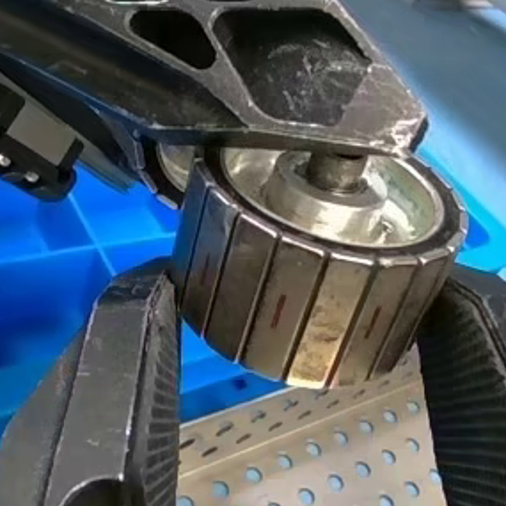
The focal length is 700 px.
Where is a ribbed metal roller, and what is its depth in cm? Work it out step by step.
Position in the image: (315, 258)
Endpoints: (174, 261), (445, 277)
Size in the image = √((445 - 174)² + (277 - 261)²) = 271 px
Physical size ≈ 3.2 cm
Distance from the camera = focal length × physical size / size in the image = 700 × 3.2 / 271 = 8.3 cm
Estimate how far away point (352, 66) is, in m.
0.086
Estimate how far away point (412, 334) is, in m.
0.087
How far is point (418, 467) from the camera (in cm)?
27.5
